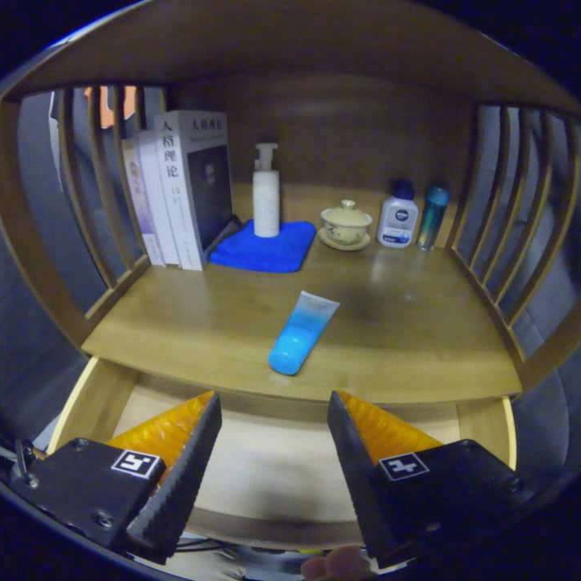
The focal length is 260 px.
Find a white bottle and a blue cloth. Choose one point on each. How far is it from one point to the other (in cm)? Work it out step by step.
White bottle: pixel (399, 216), depth ≈ 38.0 cm
Blue cloth: pixel (248, 252), depth ≈ 37.6 cm
Offset across the image ≈ 25.5 cm
Depth offset = 38.0 - 37.6 = 0.4 cm
Distance = √(offset across the image² + depth offset²) = √(25.5² + 0.4²) = 25.5 cm
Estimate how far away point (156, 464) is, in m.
0.061
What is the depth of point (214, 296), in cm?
32.2
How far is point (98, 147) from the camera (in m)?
0.201
